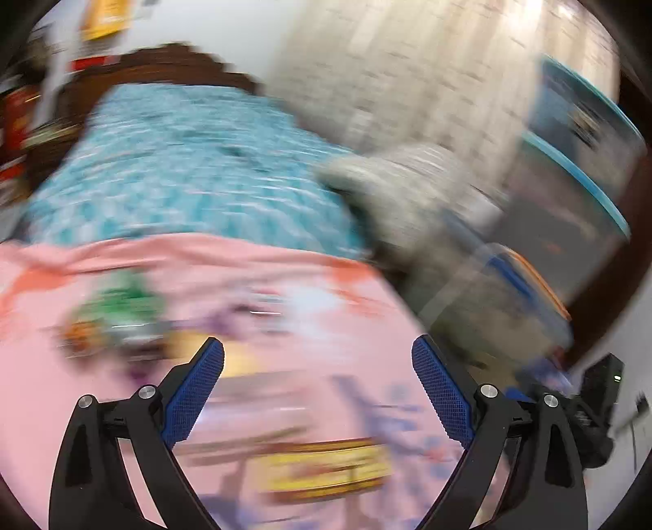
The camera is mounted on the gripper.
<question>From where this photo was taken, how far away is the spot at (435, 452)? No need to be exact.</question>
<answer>10 inches</answer>
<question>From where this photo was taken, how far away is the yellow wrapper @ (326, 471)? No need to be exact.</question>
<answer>7 inches</answer>
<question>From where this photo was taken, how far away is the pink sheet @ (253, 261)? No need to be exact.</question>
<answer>16 inches</answer>
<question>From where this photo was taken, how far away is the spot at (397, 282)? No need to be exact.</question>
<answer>28 inches</answer>
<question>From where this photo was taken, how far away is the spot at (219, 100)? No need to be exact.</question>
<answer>55 inches</answer>
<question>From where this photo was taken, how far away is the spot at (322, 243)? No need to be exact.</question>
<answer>24 inches</answer>
